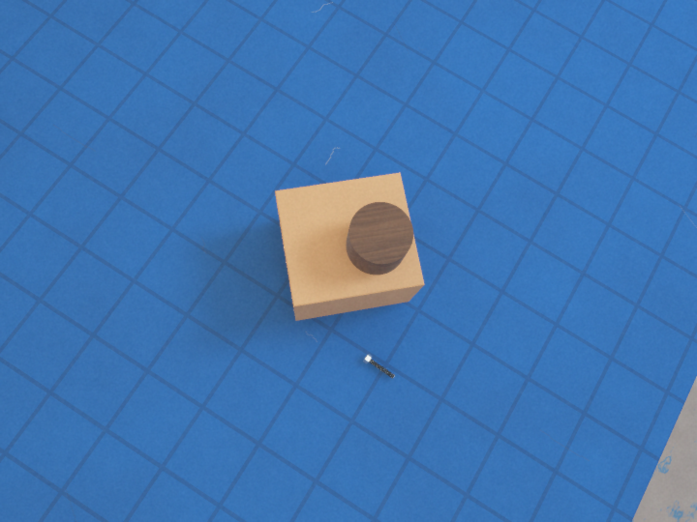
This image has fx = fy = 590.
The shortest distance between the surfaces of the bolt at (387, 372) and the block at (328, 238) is 2.5cm.
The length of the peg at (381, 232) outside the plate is 2.3cm.
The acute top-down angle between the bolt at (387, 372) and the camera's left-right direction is 34°.
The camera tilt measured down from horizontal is 75°.
